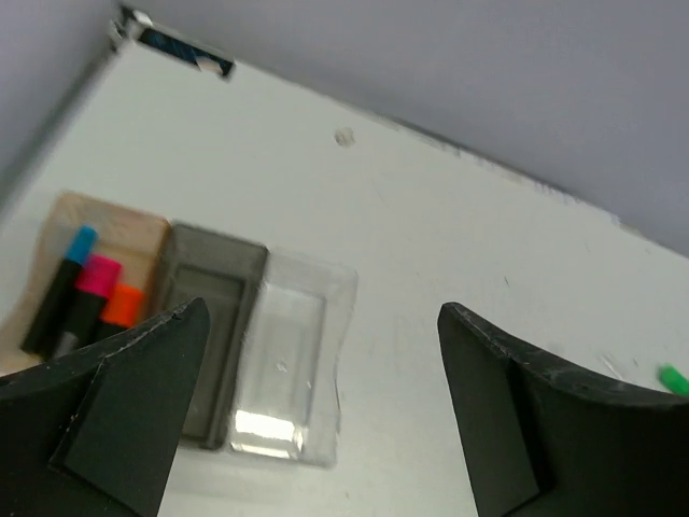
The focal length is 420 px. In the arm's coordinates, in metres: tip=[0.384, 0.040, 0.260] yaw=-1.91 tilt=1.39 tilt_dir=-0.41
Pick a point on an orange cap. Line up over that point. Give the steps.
Orange cap: pixel (121, 311)
Going straight down, the gripper lands at: (228, 408)
Offset right in the picture ≈ -0.093 m
Offset up in the picture ≈ 0.067 m
Picture right, in the arm's axes = (cos(yaw), sin(yaw)) = (cos(-1.91), sin(-1.91)) = (-0.333, -0.943)
Picture up, in the arm's axes = (-sin(yaw), cos(yaw)) = (0.943, -0.333)
Move = offset right · picture right + offset up · picture up = -0.093 · (-0.333, -0.943) + 0.067 · (0.943, -0.333) = (0.094, 0.065) m
New position = tip + move = (0.384, 0.040) + (0.094, 0.065) = (0.478, 0.105) m
Length of the move = √(0.094² + 0.065²) = 0.114 m
Lined up before moving (within 0.02 m)? 0.114 ≥ 0.02, so no
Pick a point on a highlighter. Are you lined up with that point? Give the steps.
Highlighter: pixel (41, 334)
Going straight down, the gripper lands at: (228, 408)
Offset right in the picture ≈ -0.141 m
Offset up in the picture ≈ 0.042 m
Picture right, in the arm's axes = (cos(yaw), sin(yaw)) = (cos(-1.91), sin(-1.91)) = (-0.333, -0.943)
Picture up, in the arm's axes = (-sin(yaw), cos(yaw)) = (0.943, -0.333)
Move = offset right · picture right + offset up · picture up = -0.141 · (-0.333, -0.943) + 0.042 · (0.943, -0.333) = (0.087, 0.119) m
New position = tip + move = (0.384, 0.040) + (0.087, 0.119) = (0.471, 0.159) m
Length of the move = √(0.087² + 0.119²) = 0.147 m
Lined up (within 0.02 m)? 0.147 ≥ 0.02, so no
